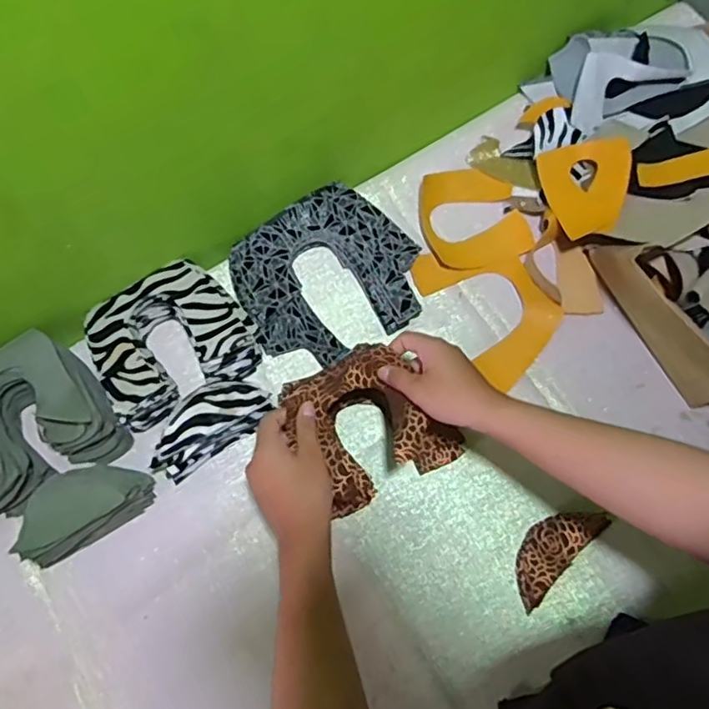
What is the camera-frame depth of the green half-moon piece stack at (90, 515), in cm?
57.8
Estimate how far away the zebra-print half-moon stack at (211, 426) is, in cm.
60.7
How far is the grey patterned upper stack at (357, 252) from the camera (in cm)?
66.9
